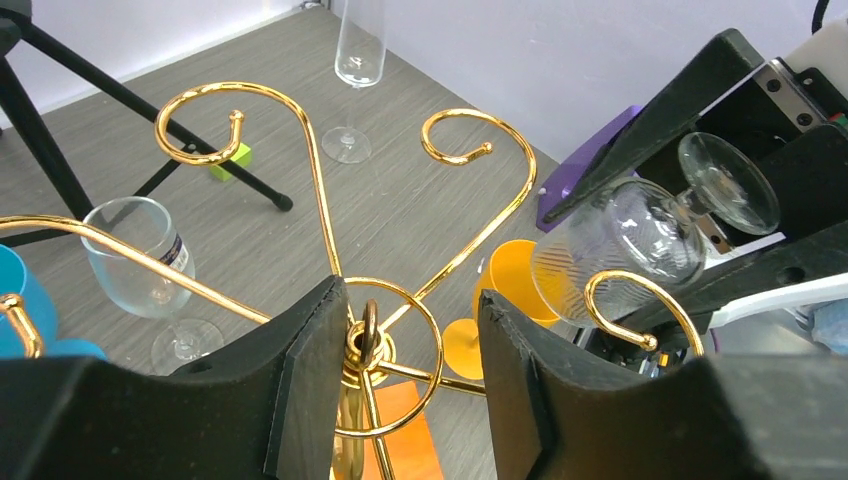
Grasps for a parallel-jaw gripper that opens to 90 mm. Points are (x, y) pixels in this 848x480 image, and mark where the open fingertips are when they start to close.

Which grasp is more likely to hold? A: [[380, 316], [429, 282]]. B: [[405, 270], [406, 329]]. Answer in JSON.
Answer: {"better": "B", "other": "finger_hits_object"}

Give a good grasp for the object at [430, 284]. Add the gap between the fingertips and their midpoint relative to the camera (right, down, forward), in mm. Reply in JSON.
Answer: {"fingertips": [[404, 327], [407, 272]], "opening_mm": 47, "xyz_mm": [-14, 44, 329]}

